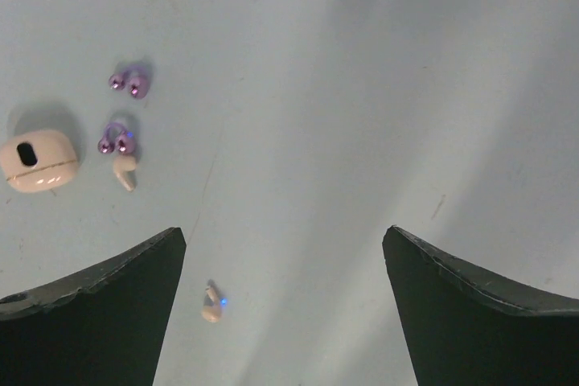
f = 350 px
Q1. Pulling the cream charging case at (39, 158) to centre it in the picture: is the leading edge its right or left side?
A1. Right.

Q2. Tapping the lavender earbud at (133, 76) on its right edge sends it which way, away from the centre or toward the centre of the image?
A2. Away from the centre.

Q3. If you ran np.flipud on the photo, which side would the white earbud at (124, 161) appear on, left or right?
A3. Left.

